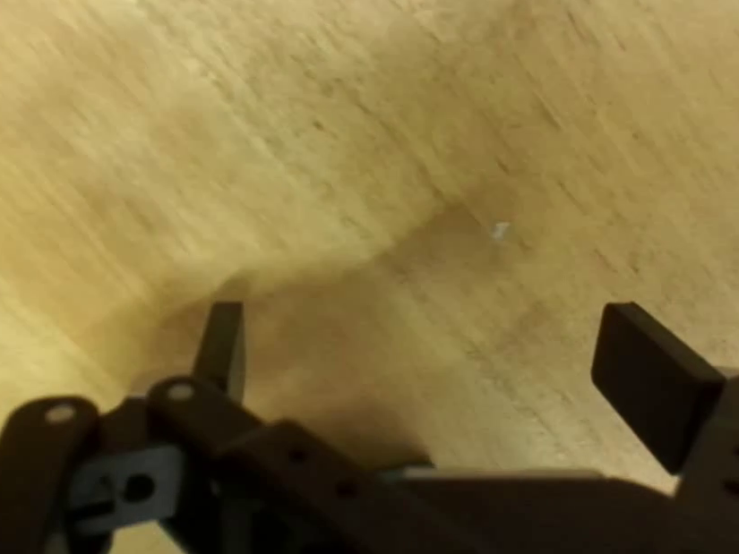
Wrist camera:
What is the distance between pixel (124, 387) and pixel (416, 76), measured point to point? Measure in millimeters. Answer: 119 mm.
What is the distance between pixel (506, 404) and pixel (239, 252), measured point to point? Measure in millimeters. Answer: 89 mm.
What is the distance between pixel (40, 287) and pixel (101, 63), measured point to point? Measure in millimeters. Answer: 64 mm.
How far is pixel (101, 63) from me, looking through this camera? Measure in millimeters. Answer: 158 mm.
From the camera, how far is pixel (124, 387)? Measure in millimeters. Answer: 187 mm.
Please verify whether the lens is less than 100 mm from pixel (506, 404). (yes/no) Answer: No.
